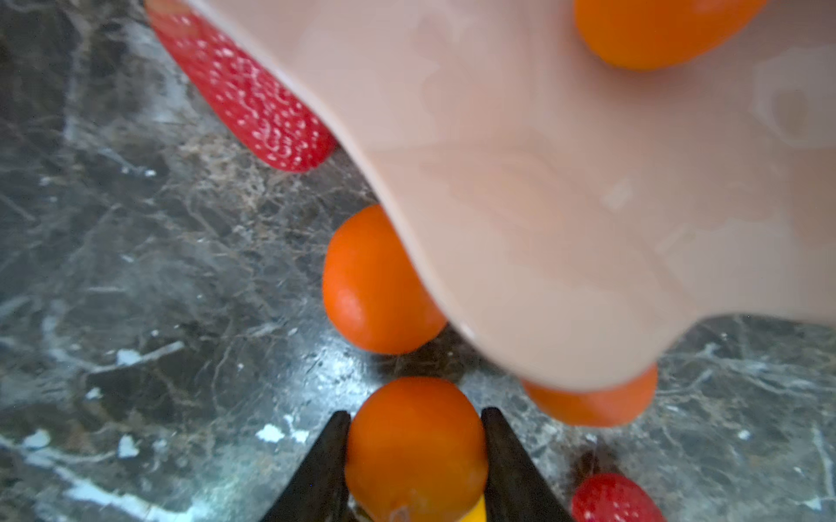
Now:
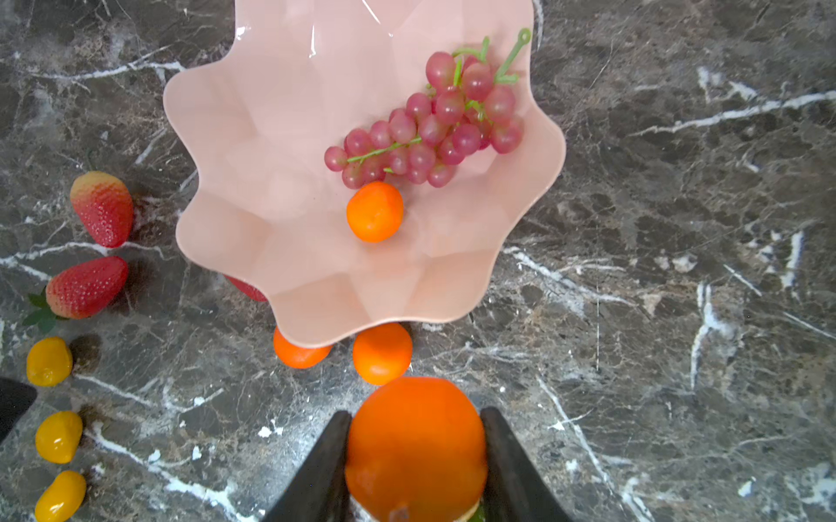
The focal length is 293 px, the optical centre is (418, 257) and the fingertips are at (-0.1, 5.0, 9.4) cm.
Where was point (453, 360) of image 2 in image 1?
[671, 371]
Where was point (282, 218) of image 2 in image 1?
out of view
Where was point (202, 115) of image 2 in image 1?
out of view
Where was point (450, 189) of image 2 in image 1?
out of view
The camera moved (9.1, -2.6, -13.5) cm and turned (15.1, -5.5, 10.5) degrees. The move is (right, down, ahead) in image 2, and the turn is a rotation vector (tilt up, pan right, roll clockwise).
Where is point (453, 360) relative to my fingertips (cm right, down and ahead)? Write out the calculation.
Match in image 1: (671, 371)
Lens distortion: small
With the camera's turn undone = (671, 371) rotated by (-15.1, 5.5, -10.5) degrees = (796, 424)
Disparity in x = 796 - 453 = 343 px
Pixels from centre = 796 - 418 = 378 px
Depth = (focal length * move right - pixels from centre * move ahead) / disparity = (293 * 9.1 - 378 * (-13.5)) / 343 = (2666.3 - (-5103)) / 343 = 7769.3 / 343 = 22.7 cm
Right of the camera ~ 2.7 cm
Down from the camera ~ 7.5 cm
From the fingertips = (right, down, depth) - fingertips = (2.7, 7.5, 22.7) - (-0.1, 5.0, 9.4) = (2.8, 2.5, 13.3) cm
Between the fingers? no
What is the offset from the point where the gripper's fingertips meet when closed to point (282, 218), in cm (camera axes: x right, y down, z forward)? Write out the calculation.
Match in image 1: out of view, so can't triangulate
Depth by eye ~ 22.6 cm
Right of the camera = (x - centre x) * depth / focal length = (282 - 418) * 22.6 / 293 = -10.5 cm
Down from the camera = (y - centre y) * depth / focal length = (218 - 257) * 22.6 / 293 = -3.0 cm
From the fingertips = (right, down, depth) - fingertips = (-10.5, -3.0, 22.6) - (-0.1, 5.0, 9.4) = (-10.4, -8.0, 13.2) cm
Between the fingers? no
